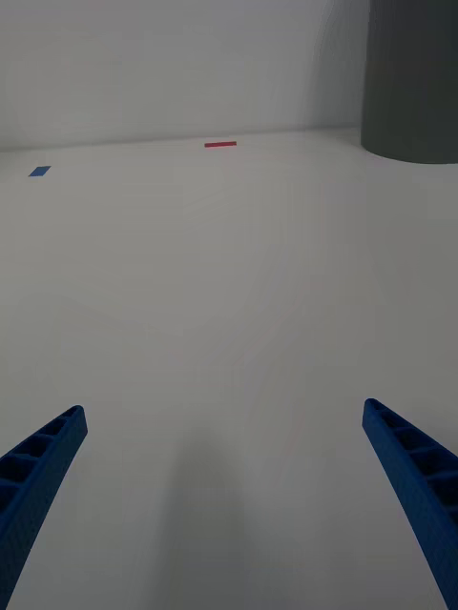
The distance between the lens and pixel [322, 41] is 49.2 cm.
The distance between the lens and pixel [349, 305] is 25.7 cm.
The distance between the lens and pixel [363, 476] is 16.8 cm.
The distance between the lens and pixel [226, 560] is 14.6 cm.
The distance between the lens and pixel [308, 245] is 31.7 cm.
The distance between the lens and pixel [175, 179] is 44.5 cm.
